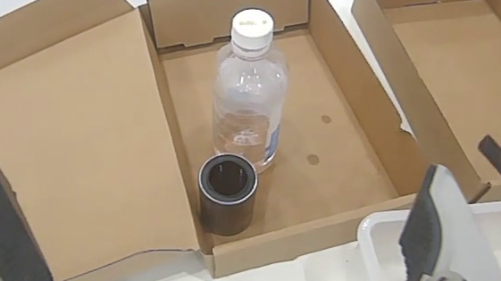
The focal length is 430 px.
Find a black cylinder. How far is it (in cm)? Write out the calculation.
Position in the image: (229, 180)
Endpoints: (200, 195), (254, 195)
Apparent size = 254 - 200 = 54 px
Physical size ~ 4.5 cm
Distance from the camera = focal length * physical size / apparent size = 430 * 4.5 / 54 = 35.8 cm
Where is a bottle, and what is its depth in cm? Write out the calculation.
Position in the image: (248, 69)
Endpoints: (213, 84), (285, 94)
Apparent size = sqrt((285 - 213)**2 + (94 - 84)**2) = 73 px
Physical size ~ 5.9 cm
Distance from the camera = focal length * physical size / apparent size = 430 * 5.9 / 73 = 34.8 cm
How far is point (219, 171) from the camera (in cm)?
37.8
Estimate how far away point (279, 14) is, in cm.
54.5
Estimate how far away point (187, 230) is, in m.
0.35
